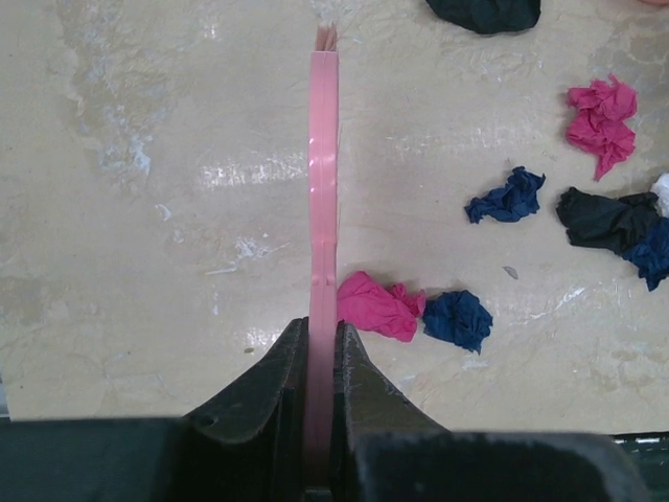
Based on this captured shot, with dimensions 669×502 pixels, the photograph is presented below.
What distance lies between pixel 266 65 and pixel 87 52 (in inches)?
5.49

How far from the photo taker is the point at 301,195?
1.145 ft

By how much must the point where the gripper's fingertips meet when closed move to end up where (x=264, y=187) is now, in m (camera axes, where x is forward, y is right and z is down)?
(0.202, -0.050, -0.074)

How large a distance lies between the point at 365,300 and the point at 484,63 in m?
0.19

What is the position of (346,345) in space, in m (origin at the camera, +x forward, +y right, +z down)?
(0.116, 0.003, 0.024)

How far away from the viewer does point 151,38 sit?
34.3 centimetres

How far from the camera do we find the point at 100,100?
13.87 inches

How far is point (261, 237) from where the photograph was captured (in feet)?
1.17

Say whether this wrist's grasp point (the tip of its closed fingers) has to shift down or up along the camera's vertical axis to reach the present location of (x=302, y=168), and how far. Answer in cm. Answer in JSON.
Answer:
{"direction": "up", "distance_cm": 8.8}

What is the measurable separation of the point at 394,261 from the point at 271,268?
0.320ft

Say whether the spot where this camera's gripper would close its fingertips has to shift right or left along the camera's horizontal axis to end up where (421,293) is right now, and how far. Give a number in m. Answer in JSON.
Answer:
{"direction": "right", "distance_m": 0.069}

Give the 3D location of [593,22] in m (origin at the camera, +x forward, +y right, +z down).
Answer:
(0.314, 0.185, -0.163)

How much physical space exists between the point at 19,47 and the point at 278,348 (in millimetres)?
377

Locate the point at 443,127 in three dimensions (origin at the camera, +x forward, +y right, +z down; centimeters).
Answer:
(33.2, 8.2, -9.2)

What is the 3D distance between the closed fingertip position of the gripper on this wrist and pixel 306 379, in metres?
0.05

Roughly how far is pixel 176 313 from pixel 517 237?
10.96 inches

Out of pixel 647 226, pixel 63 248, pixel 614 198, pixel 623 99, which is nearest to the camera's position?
pixel 623 99

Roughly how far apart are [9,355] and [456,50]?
44.1cm

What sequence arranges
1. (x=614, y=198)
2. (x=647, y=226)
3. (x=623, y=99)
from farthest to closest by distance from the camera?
(x=614, y=198), (x=647, y=226), (x=623, y=99)

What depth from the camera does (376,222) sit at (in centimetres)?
34.6

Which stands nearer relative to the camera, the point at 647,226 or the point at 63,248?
the point at 647,226

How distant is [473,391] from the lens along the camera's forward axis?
35.8cm

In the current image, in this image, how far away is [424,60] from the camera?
32.7 centimetres

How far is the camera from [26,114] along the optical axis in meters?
0.36

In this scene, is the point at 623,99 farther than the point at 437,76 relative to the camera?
No

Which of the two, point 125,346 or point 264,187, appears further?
point 125,346

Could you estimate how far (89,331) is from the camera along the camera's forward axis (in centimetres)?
37.9
